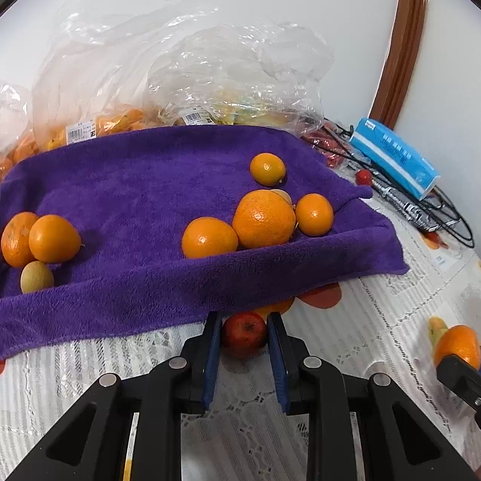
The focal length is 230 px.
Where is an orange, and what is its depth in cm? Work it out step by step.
Position in the image: (263, 220)
Endpoints: (232, 222), (293, 213)
Apparent size = √((293 - 232)² + (222 - 213)²) = 62 px
True size ≈ 4.0 cm
Depth = focal length · true size / apparent size = 230 · 4.0 / 62 = 14.8 cm
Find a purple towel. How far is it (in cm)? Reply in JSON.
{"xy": [131, 191], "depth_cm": 18.8}
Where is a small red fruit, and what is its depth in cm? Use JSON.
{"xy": [244, 337], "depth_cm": 10.6}
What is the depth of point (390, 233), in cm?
15.2
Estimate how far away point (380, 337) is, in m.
0.136
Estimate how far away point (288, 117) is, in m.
0.249
